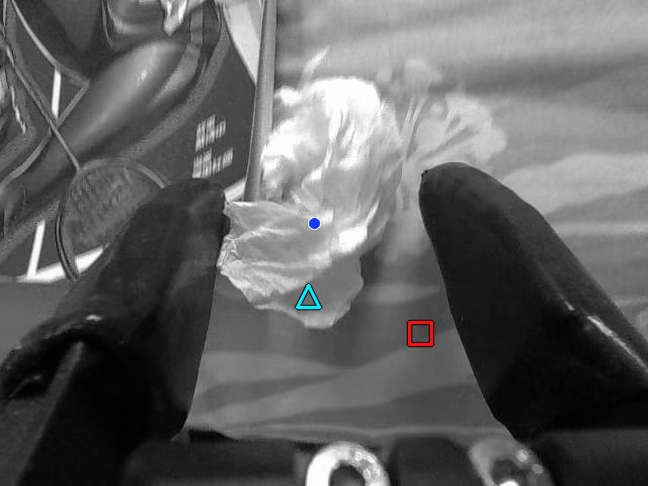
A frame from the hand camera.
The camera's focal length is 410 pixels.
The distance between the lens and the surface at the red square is 11.0 centimetres.
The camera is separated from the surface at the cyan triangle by 9.1 centimetres.
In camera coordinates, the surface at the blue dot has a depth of 8.9 centimetres.
